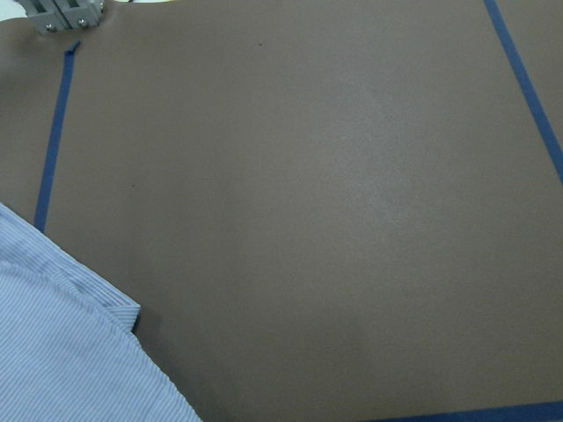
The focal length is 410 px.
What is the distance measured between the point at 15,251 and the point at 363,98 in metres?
0.29

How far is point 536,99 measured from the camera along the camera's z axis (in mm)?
325

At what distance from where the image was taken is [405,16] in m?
0.38

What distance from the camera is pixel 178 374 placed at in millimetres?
261

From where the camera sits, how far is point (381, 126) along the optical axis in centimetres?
32.8

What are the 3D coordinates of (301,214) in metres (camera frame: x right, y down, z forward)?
(0.014, 0.003, 0.301)

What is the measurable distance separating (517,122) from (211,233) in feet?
0.83

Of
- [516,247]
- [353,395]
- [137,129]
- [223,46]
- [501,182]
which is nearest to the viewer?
[353,395]

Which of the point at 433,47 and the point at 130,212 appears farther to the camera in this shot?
the point at 433,47

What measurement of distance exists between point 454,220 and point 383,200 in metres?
0.05

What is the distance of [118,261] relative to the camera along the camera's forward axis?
298 mm

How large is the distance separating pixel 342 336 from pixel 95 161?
243mm

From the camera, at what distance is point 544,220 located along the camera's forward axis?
0.28 m

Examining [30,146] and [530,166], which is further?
[30,146]

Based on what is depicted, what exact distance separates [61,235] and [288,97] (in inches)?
8.40

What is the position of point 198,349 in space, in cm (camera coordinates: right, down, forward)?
(-5.5, 9.1, 26.6)

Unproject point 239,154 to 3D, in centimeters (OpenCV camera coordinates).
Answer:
(-3.5, -4.5, 32.9)

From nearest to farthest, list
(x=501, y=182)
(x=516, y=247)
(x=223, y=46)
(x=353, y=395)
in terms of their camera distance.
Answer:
(x=353, y=395) → (x=516, y=247) → (x=501, y=182) → (x=223, y=46)

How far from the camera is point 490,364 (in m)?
0.25

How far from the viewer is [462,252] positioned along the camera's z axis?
27.8cm

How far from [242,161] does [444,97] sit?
0.572 feet

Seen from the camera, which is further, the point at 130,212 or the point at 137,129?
the point at 137,129

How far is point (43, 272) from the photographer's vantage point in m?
0.29
